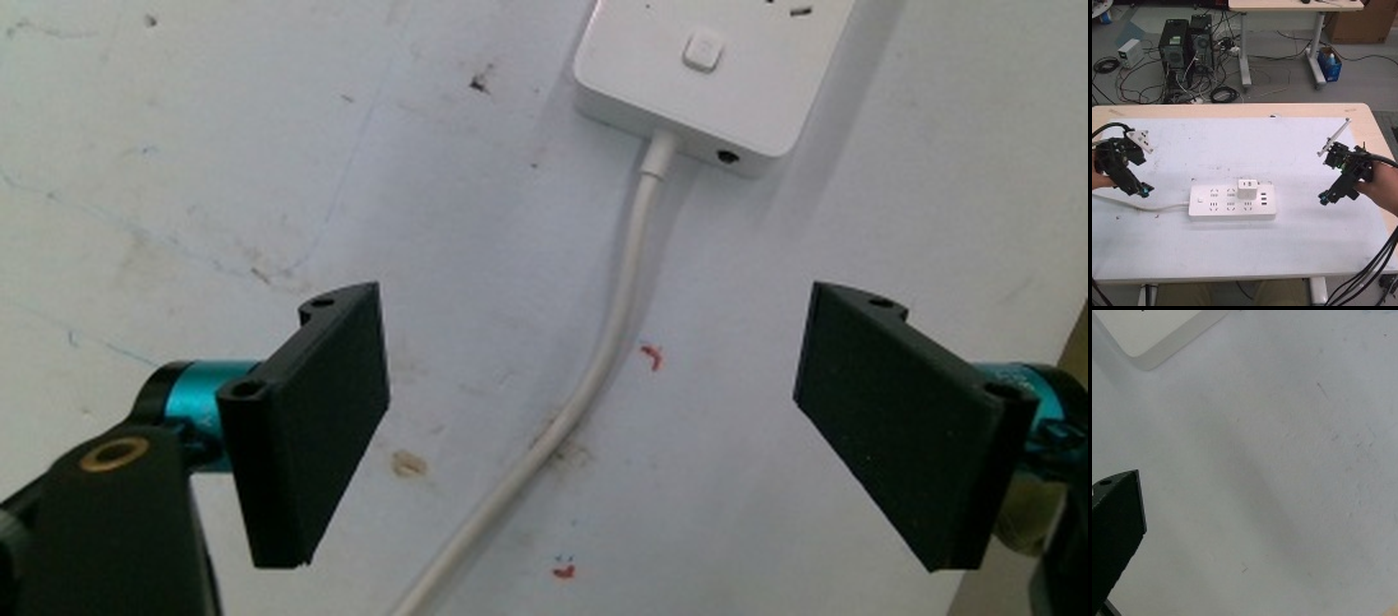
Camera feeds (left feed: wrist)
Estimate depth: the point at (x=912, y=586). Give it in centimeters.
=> about 22.1cm
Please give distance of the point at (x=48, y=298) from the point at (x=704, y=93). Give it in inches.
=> about 11.8in
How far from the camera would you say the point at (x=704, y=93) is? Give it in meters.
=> about 0.202m
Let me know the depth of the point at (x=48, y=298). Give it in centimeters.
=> about 25.4cm
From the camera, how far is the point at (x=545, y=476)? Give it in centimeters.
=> about 23.4cm
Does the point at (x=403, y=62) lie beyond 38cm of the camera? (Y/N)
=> N
